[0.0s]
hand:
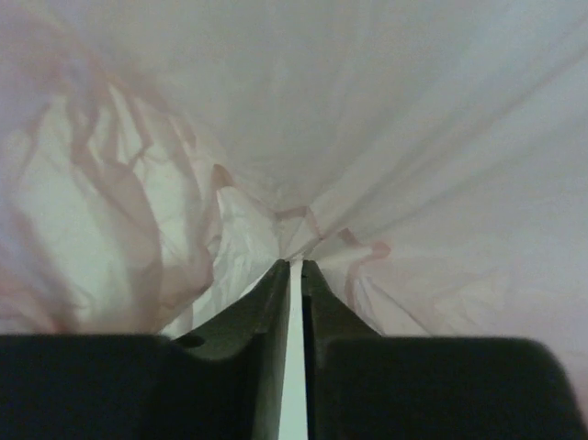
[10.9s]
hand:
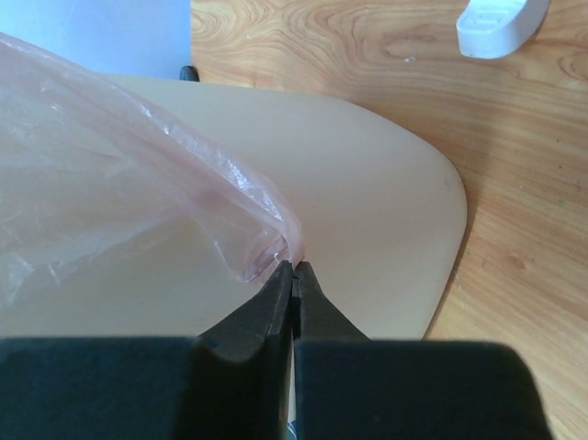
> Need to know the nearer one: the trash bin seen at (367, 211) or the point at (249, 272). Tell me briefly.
The point at (249, 272), it seems.
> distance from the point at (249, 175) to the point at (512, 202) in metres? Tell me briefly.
Around 0.140 meters, point to point.
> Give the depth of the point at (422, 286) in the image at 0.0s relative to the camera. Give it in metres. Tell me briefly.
Looks like 0.191 meters.
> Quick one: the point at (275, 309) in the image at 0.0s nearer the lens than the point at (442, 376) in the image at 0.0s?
No
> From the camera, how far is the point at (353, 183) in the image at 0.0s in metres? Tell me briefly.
Depth: 0.187 meters.
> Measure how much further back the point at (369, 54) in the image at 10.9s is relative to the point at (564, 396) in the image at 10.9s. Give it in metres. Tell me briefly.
It's 0.102 meters farther away.
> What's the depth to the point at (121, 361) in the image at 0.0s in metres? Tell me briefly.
Close to 0.033 meters.
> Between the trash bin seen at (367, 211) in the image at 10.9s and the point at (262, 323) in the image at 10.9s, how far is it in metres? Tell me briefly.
About 0.110 meters apart.
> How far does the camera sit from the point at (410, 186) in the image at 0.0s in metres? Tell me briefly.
Depth: 0.178 meters.
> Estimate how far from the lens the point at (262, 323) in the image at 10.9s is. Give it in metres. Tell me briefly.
Estimated at 0.087 meters.
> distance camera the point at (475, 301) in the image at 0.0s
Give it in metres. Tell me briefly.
It's 0.190 meters away.
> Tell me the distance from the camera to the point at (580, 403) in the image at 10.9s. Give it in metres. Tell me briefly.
0.179 meters.
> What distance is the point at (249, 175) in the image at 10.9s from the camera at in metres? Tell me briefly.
Roughly 0.152 meters.
